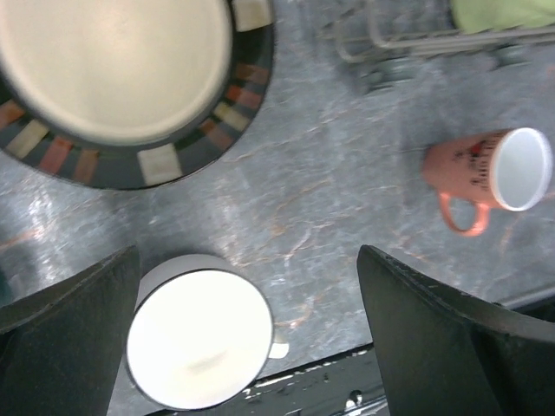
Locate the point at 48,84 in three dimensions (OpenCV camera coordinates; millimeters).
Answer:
(-153, -82, 238)

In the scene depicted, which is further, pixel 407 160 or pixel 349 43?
pixel 407 160

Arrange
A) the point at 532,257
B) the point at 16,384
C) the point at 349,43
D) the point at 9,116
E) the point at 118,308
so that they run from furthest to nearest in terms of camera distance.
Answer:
the point at 532,257 > the point at 349,43 > the point at 9,116 > the point at 118,308 > the point at 16,384

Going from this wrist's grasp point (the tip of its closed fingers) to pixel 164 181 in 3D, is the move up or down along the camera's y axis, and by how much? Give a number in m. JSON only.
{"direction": "up", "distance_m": 0.038}

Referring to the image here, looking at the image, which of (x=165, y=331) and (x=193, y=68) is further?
(x=193, y=68)

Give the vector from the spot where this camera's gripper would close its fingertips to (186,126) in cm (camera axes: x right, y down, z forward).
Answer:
(-5.7, -7.9, 12.6)

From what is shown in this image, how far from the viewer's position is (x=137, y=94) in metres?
0.263

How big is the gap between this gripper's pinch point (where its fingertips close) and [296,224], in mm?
193

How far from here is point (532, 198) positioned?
1.087 feet

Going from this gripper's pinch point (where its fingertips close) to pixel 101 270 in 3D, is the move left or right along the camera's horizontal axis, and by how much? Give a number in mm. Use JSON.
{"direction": "left", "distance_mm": 42}

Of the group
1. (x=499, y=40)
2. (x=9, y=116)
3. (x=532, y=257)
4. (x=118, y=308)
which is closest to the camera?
(x=118, y=308)

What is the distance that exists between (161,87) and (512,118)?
0.389 m

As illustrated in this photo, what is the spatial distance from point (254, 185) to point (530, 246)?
0.372 meters

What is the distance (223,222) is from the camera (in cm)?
31.1

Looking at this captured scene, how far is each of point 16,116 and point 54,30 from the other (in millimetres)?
63

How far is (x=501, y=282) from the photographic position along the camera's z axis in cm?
46.3

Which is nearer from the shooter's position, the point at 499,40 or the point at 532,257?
the point at 499,40

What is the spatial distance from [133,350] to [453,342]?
214 millimetres

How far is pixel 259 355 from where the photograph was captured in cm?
27.9

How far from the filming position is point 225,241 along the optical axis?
0.313 metres

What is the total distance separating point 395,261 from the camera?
0.128 meters

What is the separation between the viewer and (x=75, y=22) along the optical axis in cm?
24.2

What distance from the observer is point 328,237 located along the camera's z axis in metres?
0.355

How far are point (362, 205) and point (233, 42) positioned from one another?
190 millimetres

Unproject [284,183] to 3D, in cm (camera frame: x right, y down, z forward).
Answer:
(0.6, -2.2, 33.0)

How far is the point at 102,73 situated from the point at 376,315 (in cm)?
23.7

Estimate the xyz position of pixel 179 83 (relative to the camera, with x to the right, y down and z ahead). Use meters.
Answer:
(-0.073, -0.093, 0.274)
